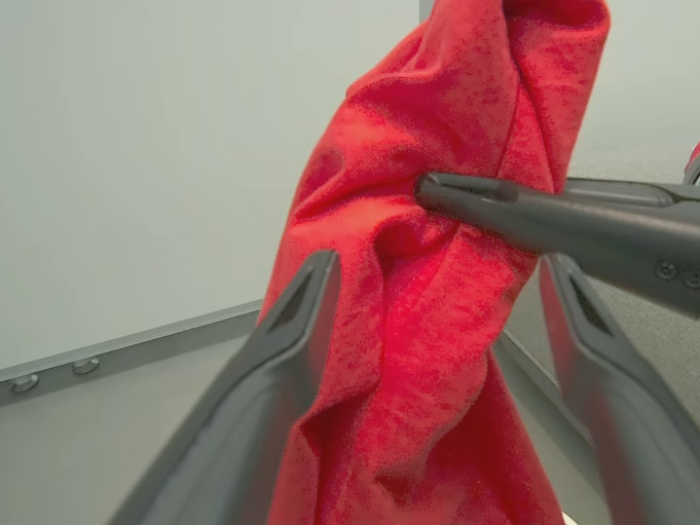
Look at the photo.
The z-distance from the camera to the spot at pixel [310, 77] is 0.744 metres.
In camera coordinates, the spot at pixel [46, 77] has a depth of 0.634 metres.
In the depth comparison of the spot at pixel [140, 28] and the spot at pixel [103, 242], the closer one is the spot at pixel [140, 28].
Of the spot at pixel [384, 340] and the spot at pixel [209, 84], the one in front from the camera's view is the spot at pixel [384, 340].
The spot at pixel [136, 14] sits 0.633 metres from the camera.
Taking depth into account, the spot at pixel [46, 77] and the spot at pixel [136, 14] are 0.129 metres apart.
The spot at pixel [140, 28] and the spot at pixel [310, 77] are 0.225 metres apart.
